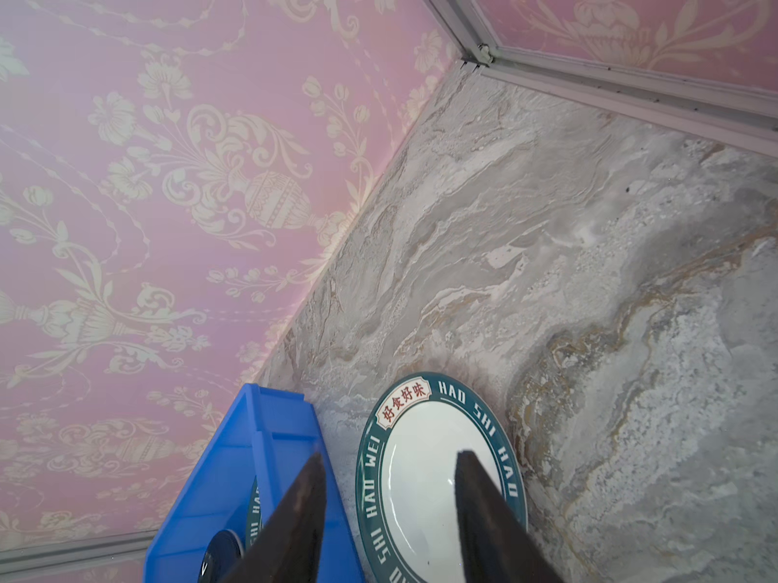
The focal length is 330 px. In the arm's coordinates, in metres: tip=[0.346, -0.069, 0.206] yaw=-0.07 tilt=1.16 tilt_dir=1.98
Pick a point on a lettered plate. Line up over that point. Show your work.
Lettered plate: pixel (430, 420)
Where the gripper would land: (600, 469)
Gap right in the picture ≈ -0.134 m
Gap up in the picture ≈ 0.040 m
Picture right, in the arm's axes = (cos(yaw), sin(yaw)) = (cos(-0.07), sin(-0.07)) = (0.998, -0.070)
Picture up, in the arm's axes = (-sin(yaw), cos(yaw)) = (0.070, 0.998)
Move = gap right * picture right + gap up * picture up = -0.134 * (0.998, -0.070) + 0.040 * (0.070, 0.998) = (-0.131, 0.049) m
New position = tip + move = (0.346, -0.069) + (-0.131, 0.049) = (0.215, -0.020) m
Distance to move = sqrt((-0.131)^2 + 0.049^2) = 0.140 m
Lined up before the move (within 0.02 m)? 0.140 >= 0.02, so no
